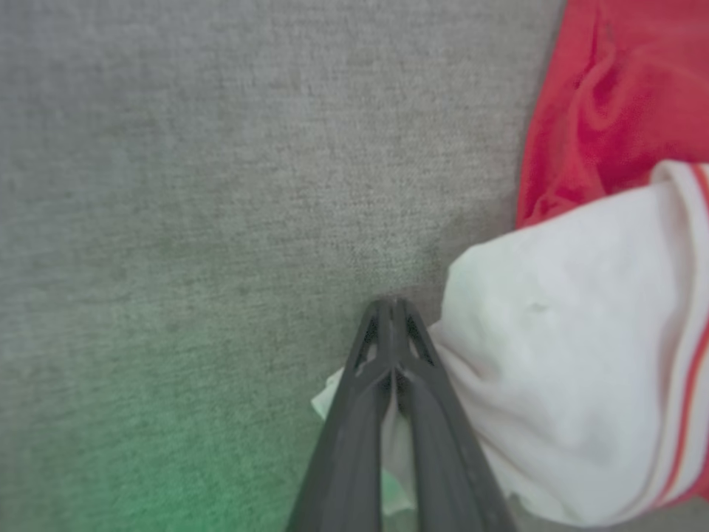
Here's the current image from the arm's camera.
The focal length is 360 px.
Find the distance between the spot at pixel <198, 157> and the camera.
9.1 centimetres
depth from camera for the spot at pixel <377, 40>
9.7 centimetres
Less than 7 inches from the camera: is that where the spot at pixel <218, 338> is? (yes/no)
Yes
